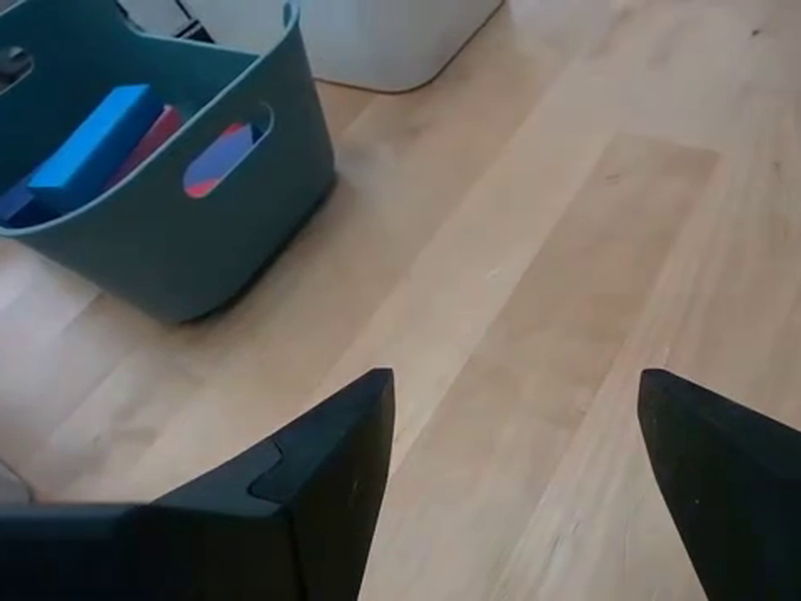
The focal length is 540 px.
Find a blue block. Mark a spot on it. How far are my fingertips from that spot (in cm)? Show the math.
Where the fingertips would meet: pixel (513, 401), depth ≈ 11.0 cm
Blue block: pixel (67, 182), depth ≈ 24.2 cm
Forward = object depth − fingertip depth = 24.2 − 11.0 = 13.2 cm
Right of the fingertips ≈ -18.9 cm
Down from the fingertips ≈ -7.5 cm
Distance = √(forward² + right² + down²) = √(13.2² + (-18.9)² + (-7.5)²) = 24.2 cm
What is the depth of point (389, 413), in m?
0.104
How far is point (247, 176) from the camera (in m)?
0.215
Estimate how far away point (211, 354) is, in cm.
22.8
